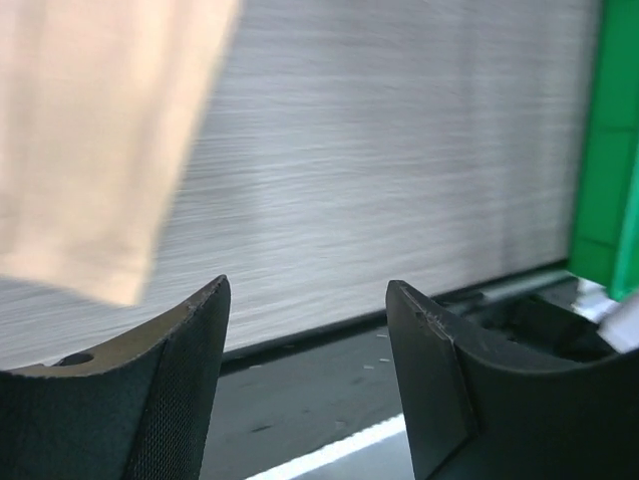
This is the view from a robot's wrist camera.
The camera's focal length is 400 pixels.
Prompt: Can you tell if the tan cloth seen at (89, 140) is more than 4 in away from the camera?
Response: Yes

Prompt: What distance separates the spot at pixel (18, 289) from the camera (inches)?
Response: 9.3

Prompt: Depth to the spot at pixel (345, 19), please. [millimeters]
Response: 285

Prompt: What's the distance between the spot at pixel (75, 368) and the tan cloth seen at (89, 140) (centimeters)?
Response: 20.7

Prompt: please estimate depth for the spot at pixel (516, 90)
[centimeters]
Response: 36.8

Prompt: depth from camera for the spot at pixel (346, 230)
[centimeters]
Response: 32.3

